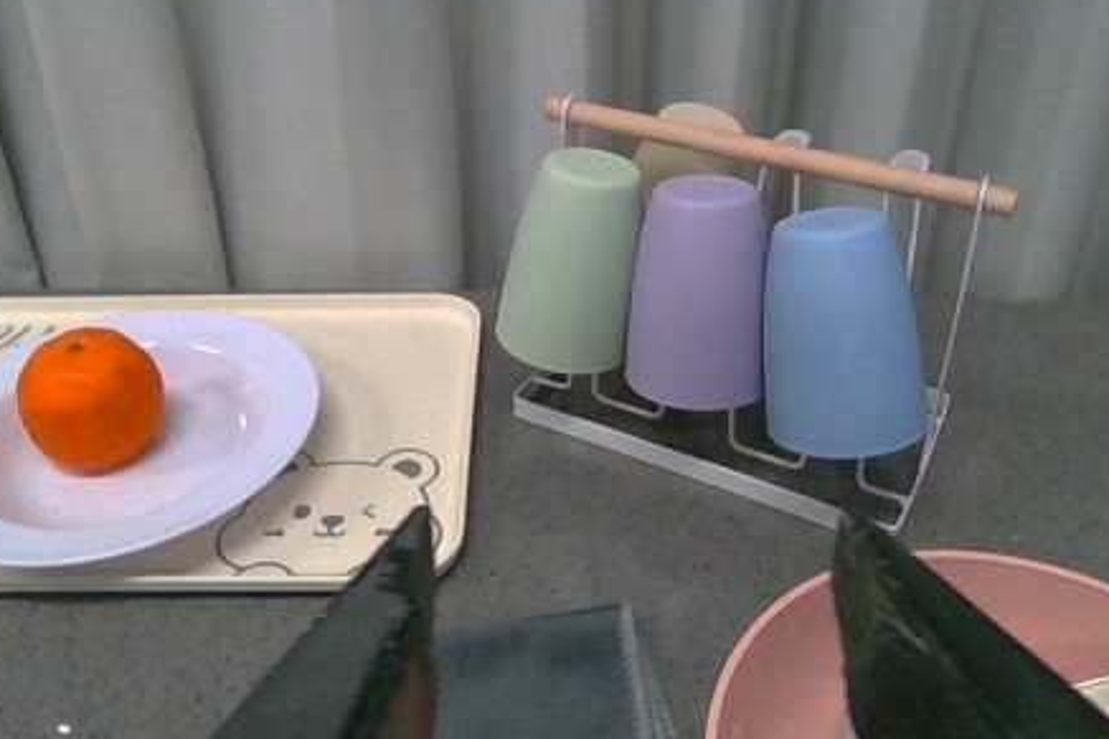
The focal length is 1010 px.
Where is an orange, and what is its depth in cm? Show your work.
Location: (87, 387)
Endpoints: (59, 333), (124, 463)
Size in the image = sqrt((124 - 59)^2 + (463 - 333)^2) = 145 px
Actual size: about 8.0 cm
Depth = focal length * actual size / size in the image = 1010 * 8.0 / 145 = 55.7 cm
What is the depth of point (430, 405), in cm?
63.0
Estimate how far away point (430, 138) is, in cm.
70.6
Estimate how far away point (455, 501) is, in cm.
54.8
